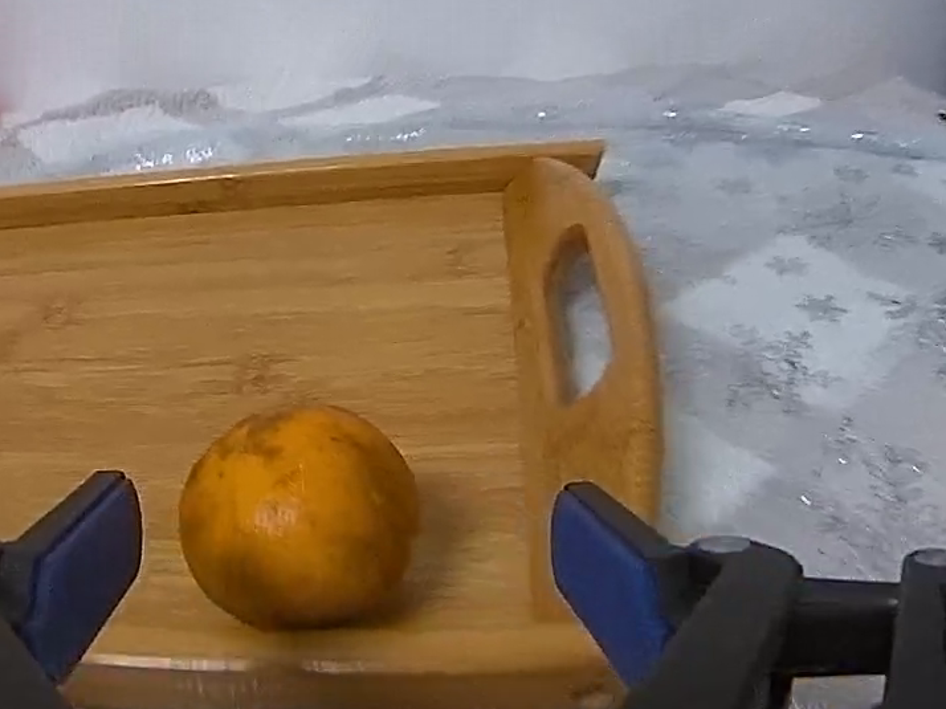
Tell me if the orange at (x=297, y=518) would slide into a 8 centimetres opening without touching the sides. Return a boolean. true
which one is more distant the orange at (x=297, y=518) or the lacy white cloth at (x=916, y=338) I'd go with the lacy white cloth.
